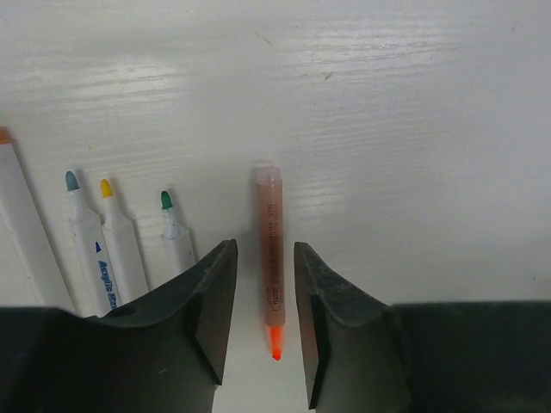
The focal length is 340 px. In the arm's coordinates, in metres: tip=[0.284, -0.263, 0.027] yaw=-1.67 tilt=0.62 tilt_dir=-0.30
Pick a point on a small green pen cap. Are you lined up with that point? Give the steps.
Small green pen cap: at (165, 198)
Spot straight below the gripper: (262, 238)
Offset right in the picture ≈ -0.042 m
Offset up in the picture ≈ 0.022 m
Picture right, in the arm's axes = (cos(yaw), sin(yaw)) = (cos(-1.67), sin(-1.67)) = (-0.099, -0.995)
Picture up, in the arm's axes = (-sin(yaw), cos(yaw)) = (0.995, -0.099)
Move = offset right × picture right + offset up × picture up = -0.042 × (-0.099, -0.995) + 0.022 × (0.995, -0.099) = (0.026, 0.040) m
Target = tip + move = (0.284, -0.263) + (0.026, 0.040) = (0.310, -0.223) m
Length of the move = √(0.026² + 0.040²) = 0.048 m
Lined up (within 0.02 m)? 0.048 ≥ 0.02, so no
